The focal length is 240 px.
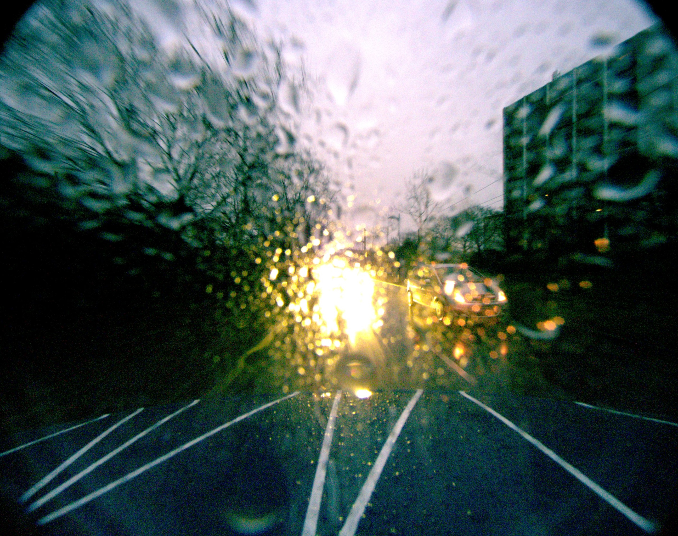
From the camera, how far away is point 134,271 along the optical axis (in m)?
6.79

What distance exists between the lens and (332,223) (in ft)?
146

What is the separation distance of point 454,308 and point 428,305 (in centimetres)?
81

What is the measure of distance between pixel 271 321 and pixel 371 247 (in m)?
31.6

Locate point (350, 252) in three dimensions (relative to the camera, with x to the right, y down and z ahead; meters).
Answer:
(2.94, -5.10, 67.12)

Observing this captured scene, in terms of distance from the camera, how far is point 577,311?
24.3 ft

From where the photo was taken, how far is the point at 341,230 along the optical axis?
3943 cm

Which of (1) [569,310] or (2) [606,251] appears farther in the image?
(2) [606,251]

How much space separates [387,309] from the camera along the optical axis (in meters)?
9.18

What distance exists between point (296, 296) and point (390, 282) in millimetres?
11890

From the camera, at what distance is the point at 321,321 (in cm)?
769

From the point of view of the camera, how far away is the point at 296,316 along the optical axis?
8.82 meters

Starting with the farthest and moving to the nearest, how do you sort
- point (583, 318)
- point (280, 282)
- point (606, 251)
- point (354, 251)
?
1. point (354, 251)
2. point (606, 251)
3. point (280, 282)
4. point (583, 318)

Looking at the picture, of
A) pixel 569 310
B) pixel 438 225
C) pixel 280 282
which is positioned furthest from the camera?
pixel 438 225

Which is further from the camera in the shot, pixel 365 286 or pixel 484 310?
pixel 365 286

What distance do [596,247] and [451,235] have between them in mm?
26571

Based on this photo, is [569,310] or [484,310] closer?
[484,310]

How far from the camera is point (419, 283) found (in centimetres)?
805

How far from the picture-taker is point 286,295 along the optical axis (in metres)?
12.6

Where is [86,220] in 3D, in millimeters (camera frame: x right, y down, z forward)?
(-7119, -1415, 6683)

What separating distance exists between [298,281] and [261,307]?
12.9 metres

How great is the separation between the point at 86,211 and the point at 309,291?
11074 millimetres

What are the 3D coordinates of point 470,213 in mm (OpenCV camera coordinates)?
(14758, -6461, 26877)
